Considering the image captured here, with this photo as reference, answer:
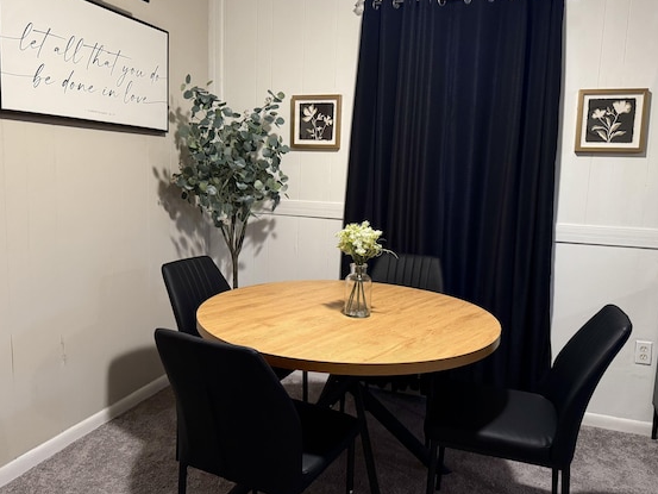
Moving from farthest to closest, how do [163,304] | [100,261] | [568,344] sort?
[163,304]
[100,261]
[568,344]

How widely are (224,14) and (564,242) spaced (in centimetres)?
242

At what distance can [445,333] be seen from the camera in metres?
1.84

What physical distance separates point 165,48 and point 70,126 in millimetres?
796

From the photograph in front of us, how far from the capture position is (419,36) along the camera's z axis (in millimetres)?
2870

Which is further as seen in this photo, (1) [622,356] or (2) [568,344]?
(1) [622,356]

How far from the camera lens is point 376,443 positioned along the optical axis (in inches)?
102

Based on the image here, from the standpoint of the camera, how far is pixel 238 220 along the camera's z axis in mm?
3239

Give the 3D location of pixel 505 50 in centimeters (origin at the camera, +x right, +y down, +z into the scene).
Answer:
(90, -100, 275)

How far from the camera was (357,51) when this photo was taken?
3094mm

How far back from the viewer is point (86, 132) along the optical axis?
97.5 inches

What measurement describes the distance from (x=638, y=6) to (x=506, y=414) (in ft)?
6.85

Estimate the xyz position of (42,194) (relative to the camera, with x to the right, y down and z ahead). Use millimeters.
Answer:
(-1221, -223, 2280)

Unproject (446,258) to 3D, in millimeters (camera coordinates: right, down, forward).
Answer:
(645, 65, 2974)

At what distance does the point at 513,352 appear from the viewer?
9.42 feet

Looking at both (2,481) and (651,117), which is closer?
(2,481)

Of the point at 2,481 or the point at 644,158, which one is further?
the point at 644,158

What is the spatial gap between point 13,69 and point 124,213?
2.91ft

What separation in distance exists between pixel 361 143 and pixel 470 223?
0.76 m

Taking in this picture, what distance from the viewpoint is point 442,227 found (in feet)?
9.69

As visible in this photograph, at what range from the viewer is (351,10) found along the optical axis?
3088 mm

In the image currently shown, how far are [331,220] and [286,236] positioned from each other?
32 centimetres

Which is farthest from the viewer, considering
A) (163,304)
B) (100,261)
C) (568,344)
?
(163,304)
